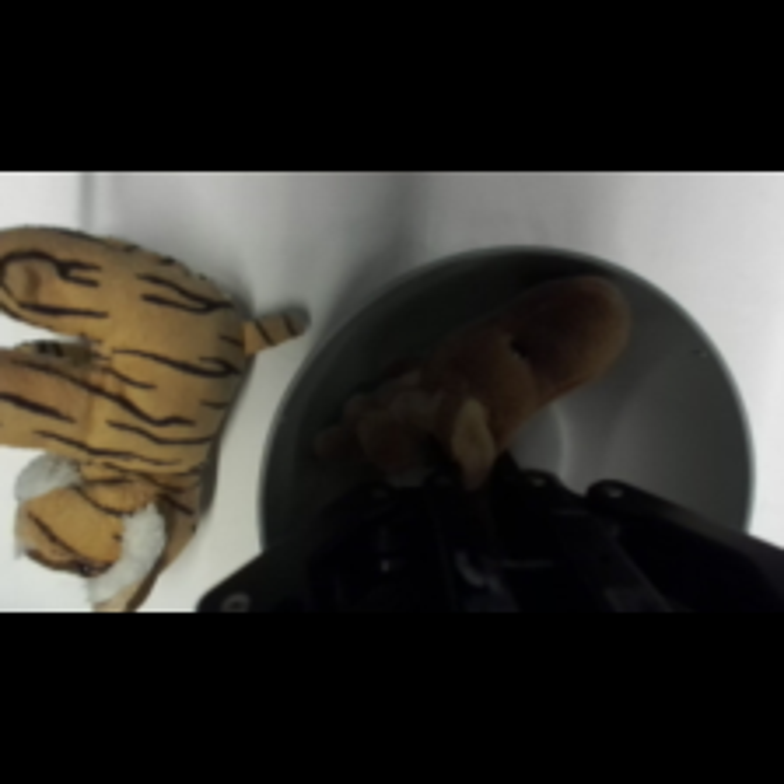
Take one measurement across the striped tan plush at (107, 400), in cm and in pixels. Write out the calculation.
Actual size ~ 12.4 cm
Edge pixels: (45, 565), (162, 257)
Apparent size = sqrt((162 - 45)**2 + (565 - 257)**2) = 329 px
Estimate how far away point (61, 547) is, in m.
0.16
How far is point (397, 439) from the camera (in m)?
0.14
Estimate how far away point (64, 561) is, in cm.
15.9
